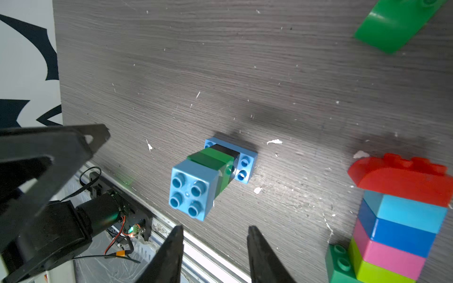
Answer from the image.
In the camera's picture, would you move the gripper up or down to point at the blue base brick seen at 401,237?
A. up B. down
B.
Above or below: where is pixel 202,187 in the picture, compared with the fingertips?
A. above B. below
A.
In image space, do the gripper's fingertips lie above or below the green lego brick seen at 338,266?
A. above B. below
A.
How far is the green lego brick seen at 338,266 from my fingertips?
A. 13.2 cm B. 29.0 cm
A.
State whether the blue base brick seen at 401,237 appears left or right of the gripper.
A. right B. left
A.
